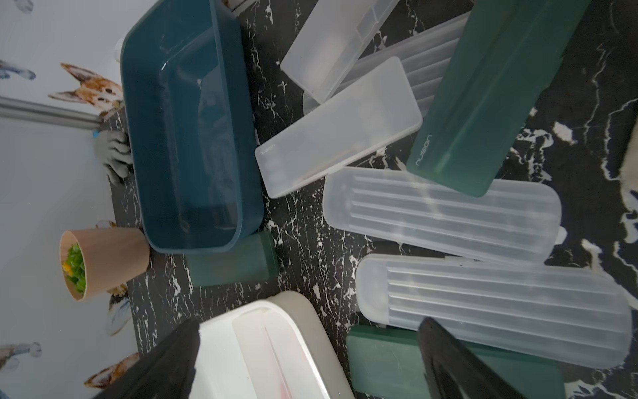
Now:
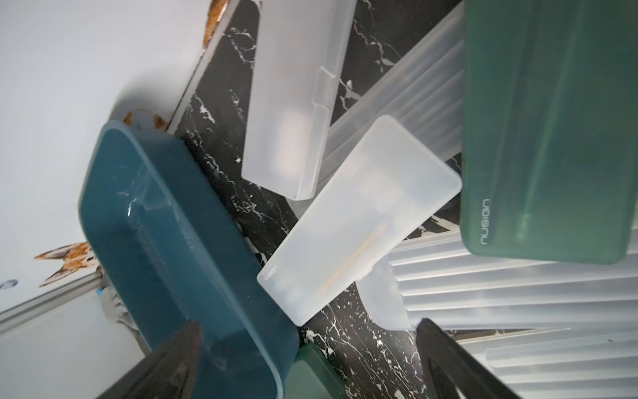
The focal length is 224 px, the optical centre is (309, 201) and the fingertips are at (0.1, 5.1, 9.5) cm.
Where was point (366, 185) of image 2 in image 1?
[363, 107]
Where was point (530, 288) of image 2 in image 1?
[432, 220]
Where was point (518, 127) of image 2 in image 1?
[467, 94]
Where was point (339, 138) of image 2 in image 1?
[358, 73]
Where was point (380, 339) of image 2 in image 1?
[322, 241]
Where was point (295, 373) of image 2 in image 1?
[246, 246]
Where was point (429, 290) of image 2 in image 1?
[371, 205]
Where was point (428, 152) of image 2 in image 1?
[411, 92]
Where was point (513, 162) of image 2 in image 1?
[455, 116]
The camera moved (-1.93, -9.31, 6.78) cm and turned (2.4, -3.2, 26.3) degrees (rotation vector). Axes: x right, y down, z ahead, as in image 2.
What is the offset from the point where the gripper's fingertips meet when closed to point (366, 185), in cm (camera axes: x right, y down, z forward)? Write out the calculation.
In image 1: (363, 107)
Lens distortion: small
Without the rotation = (363, 107) rotated by (-2.4, 3.2, -26.3) degrees = (330, 100)
Parallax in y = 100 − 185 = -85 px
Pixels from centre = 100 − 201 = -101 px
Depth = (focal length × move down − pixels from centre × move ahead) ÷ parallax = (224 × (-9.31) − (-101) × 6.78) ÷ (-85) = (-2085.44 − (-684.78)) ÷ (-85) = -1400.66 ÷ (-85) = 16.5 cm
Right of the camera = (x − centre x) × depth ÷ focal length = (366 − 309) × 16.5 ÷ 224 = 4.2 cm
Down from the camera = (y − centre y) × depth ÷ focal length = (185 − 201) × 16.5 ÷ 224 = -1.2 cm
From the fingertips = (right, down, depth) − fingertips = (4.2, -1.2, 16.5) − (0.1, 5.1, 9.5) = (4.1, -6.3, 7.0) cm
Between the fingers? no
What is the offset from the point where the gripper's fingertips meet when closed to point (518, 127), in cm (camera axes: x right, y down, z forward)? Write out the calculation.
In image 1: (467, 94)
Lens distortion: small
Without the rotation = (467, 94) rotated by (-2.4, 3.2, -26.3) degrees = (418, 40)
Parallax in x = 418 − 518 = -100 px
Pixels from centre = 418 − 309 = 109 px
Depth = (focal length × move right − pixels from centre × move ahead) ÷ parallax = (224 × (-1.93) − 109 × 6.78) ÷ (-100) = (-432.32 − 739.02) ÷ (-100) = -1171.34 ÷ (-100) = 11.7 cm
Right of the camera ≈ 11.0 cm
Down from the camera ≈ -3.6 cm
From the fingertips = (right, down, depth) − fingertips = (11.0, -3.6, 11.7) − (0.1, 5.1, 9.5) = (10.9, -8.7, 2.2) cm
Between the fingers? no
